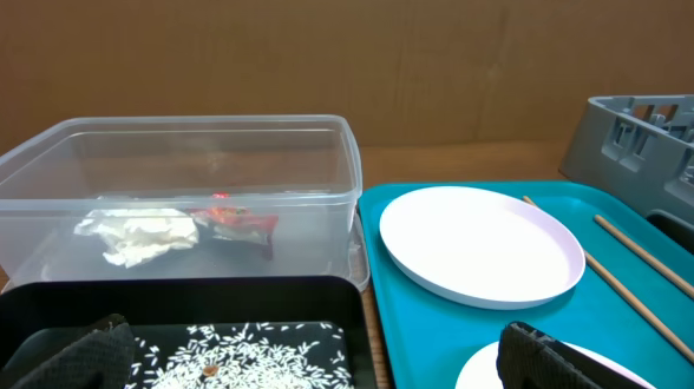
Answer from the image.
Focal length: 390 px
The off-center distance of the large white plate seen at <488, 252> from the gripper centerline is 6.6 inches to the right.
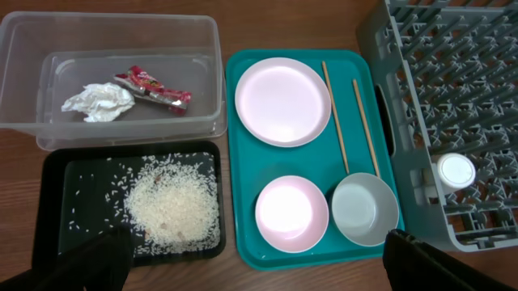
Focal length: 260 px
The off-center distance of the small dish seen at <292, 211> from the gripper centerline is 2.2 inches to the right.
